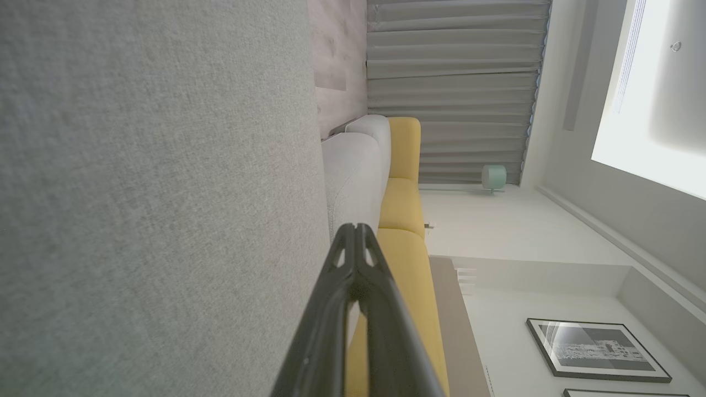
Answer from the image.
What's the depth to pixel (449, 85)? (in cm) ~311.6 centimeters
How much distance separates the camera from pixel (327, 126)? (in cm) ~164.8 centimeters
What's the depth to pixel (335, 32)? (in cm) ~174.7 centimeters
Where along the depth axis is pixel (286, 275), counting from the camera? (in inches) ~9.7 inches
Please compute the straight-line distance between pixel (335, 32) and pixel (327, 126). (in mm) ~663 millimeters
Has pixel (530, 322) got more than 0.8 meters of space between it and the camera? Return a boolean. true
